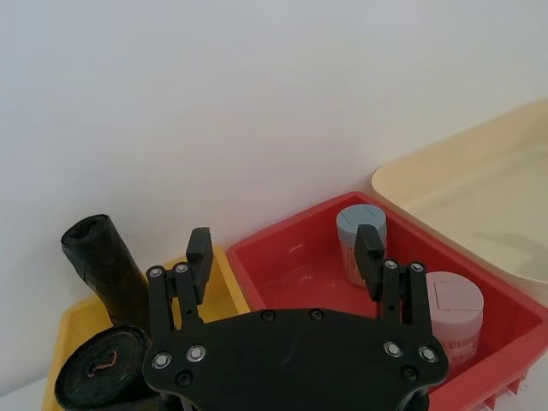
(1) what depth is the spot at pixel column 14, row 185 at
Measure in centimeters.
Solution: I'd say 27.6 cm.
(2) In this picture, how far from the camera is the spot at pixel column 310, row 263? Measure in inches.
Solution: Roughly 16.3 in from the viewpoint.
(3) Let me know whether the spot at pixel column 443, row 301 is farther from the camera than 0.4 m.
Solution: no
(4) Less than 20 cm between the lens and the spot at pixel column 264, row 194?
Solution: no
